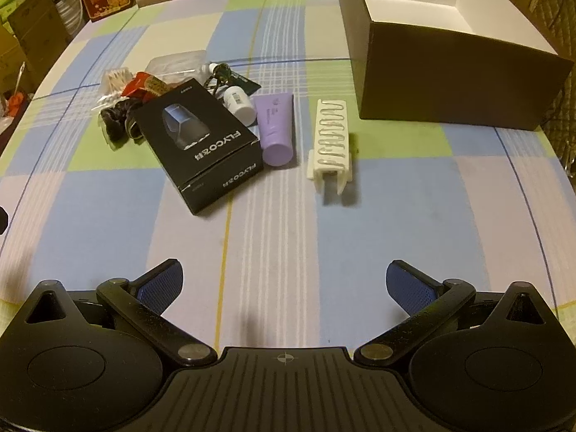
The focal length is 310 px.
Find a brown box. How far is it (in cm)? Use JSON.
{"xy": [439, 47], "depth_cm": 23.0}
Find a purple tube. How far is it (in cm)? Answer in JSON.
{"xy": [273, 109], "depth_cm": 30.8}
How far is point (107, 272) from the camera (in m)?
0.239
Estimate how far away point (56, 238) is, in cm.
26.0
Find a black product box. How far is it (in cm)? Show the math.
Location: (208, 154)
Edges: (161, 164), (235, 117)
Span in pixels = √((235 − 161)² + (164 − 117)²) = 88 px
Physical span ≈ 7.7 cm
Distance = focal length × physical span ÷ span in pixels = 310 × 7.7 ÷ 88 = 27.1 cm
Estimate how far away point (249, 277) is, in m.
0.234
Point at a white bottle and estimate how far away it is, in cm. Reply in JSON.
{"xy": [236, 99], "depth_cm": 31.2}
